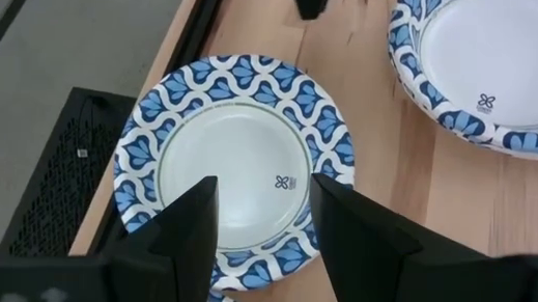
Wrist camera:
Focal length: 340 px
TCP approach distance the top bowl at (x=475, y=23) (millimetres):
211
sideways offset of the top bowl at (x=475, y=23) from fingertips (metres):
0.203 right
